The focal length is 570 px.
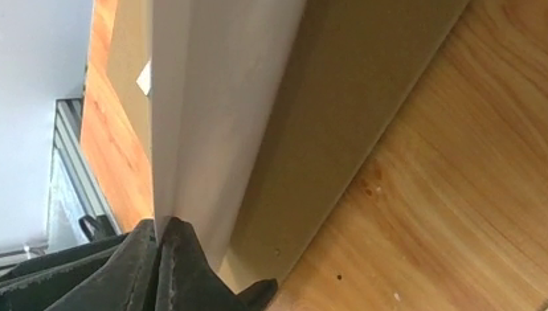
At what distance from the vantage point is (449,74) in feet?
0.800

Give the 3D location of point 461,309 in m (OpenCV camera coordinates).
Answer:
(0.077, 0.064, 0.252)

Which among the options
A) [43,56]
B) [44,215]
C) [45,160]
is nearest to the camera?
[43,56]

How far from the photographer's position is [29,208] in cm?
84.9

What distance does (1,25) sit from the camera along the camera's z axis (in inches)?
25.35

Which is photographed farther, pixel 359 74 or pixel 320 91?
pixel 320 91

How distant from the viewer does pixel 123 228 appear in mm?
587

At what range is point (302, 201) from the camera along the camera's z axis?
32.9cm

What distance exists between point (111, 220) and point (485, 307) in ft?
1.508

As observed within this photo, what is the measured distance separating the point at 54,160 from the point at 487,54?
2.264ft

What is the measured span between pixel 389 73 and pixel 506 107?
2.20 inches

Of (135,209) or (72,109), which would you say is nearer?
(135,209)

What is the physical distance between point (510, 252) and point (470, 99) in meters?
0.060

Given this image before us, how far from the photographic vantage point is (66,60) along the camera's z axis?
722 mm

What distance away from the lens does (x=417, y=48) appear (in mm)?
251

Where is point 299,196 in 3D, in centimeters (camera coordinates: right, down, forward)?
(1.3, 2.3, 33.0)

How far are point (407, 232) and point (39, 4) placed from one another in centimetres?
55.8

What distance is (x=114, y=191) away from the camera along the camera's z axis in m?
0.599

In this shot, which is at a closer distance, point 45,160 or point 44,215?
point 45,160

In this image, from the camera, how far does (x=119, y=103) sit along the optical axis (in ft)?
1.785

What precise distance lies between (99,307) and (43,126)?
74.8cm

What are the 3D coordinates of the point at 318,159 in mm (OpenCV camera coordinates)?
(22, 2, 313)

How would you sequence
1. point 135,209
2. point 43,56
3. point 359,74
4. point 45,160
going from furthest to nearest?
point 45,160
point 43,56
point 135,209
point 359,74
